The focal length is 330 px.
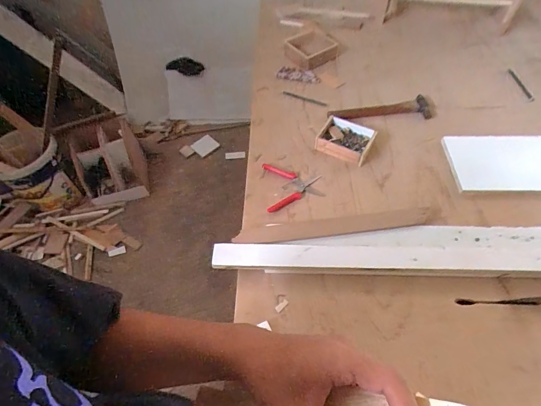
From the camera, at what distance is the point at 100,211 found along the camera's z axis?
1.725 metres

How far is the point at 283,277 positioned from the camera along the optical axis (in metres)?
0.711

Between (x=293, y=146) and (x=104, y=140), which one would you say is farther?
(x=104, y=140)

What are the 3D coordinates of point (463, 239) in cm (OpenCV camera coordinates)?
(43.2, 8.2, 73.1)

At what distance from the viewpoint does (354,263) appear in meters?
0.709

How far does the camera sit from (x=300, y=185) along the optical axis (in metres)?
0.848

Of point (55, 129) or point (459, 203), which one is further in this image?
point (55, 129)

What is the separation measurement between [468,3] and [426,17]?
0.528ft

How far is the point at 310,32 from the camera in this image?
114.5 cm

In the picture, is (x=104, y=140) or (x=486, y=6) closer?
(x=486, y=6)

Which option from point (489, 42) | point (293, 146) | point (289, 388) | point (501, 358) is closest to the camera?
point (289, 388)

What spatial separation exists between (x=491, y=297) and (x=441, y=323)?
4.87 inches

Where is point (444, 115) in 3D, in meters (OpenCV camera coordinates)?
(0.517, -0.259, 0.968)

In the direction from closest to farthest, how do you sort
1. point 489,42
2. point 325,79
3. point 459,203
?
point 459,203 → point 325,79 → point 489,42

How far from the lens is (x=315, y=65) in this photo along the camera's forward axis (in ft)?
3.480

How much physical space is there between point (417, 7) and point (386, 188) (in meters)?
0.847

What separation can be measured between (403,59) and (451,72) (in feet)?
0.551

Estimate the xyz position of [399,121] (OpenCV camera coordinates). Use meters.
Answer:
(0.379, -0.239, 0.956)

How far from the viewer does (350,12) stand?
3.831ft

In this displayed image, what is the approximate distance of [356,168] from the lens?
0.860 m

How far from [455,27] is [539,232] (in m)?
0.855

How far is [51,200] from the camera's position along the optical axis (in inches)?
67.15

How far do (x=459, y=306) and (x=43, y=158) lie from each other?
6.019 ft
